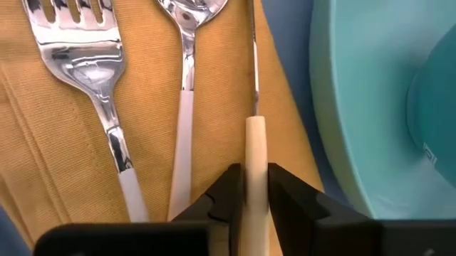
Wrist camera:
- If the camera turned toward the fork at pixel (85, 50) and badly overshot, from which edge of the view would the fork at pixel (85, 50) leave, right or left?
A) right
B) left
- A)
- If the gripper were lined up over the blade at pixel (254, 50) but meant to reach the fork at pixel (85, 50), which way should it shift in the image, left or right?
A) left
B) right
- A)
